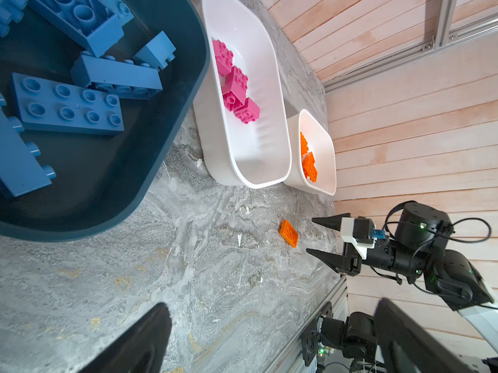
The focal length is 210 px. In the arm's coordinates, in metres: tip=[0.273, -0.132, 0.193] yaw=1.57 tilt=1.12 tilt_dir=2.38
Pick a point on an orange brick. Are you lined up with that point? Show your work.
Orange brick: pixel (289, 233)
Where the gripper would land if lowered straight down: (107, 282)
Error right in the image ≈ 0.326 m
Error up in the image ≈ 0.058 m
Image right, in the arm's axes = (cos(yaw), sin(yaw)) = (cos(1.57), sin(1.57)) = (0.001, 1.000)
Image up, in the arm's axes = (-sin(yaw), cos(yaw)) = (-1.000, 0.001)
Move = error right · image right + error up · image up = 0.326 · (0.001, 1.000) + 0.058 · (-1.000, 0.001) = (-0.058, 0.326) m
Target = tip + move = (0.273, -0.132) + (-0.058, 0.326) = (0.215, 0.194) m
Distance to move = √((-0.058)² + 0.326²) = 0.331 m
Lined up (within 0.02 m)? 0.331 ≥ 0.02, so no
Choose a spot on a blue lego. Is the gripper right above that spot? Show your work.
Blue lego: pixel (57, 106)
Where the gripper would land if lowered straight down: (107, 282)
Error right in the image ≈ -0.062 m
Error up in the image ≈ 0.126 m
Image right, in the arm's axes = (cos(yaw), sin(yaw)) = (cos(1.57), sin(1.57)) = (0.001, 1.000)
Image up, in the arm's axes = (-sin(yaw), cos(yaw)) = (-1.000, 0.001)
Move = error right · image right + error up · image up = -0.062 · (0.001, 1.000) + 0.126 · (-1.000, 0.001) = (-0.126, -0.062) m
Target = tip + move = (0.273, -0.132) + (-0.126, -0.062) = (0.147, -0.194) m
Distance to move = √((-0.126)² + (-0.062)²) = 0.140 m
Lined up (within 0.02 m)? 0.140 ≥ 0.02, so no
